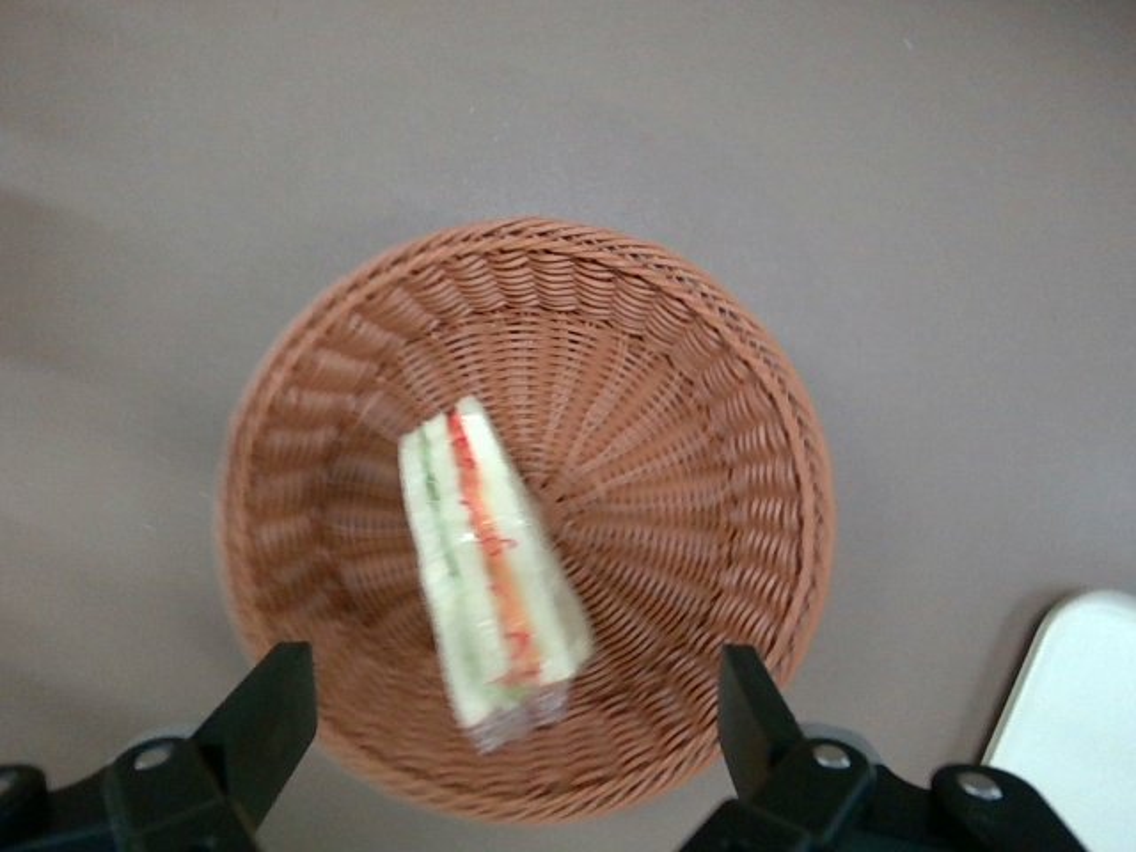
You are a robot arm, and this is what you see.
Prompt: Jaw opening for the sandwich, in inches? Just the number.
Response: 2

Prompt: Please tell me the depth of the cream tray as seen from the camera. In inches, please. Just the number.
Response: 16

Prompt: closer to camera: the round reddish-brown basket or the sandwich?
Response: sandwich

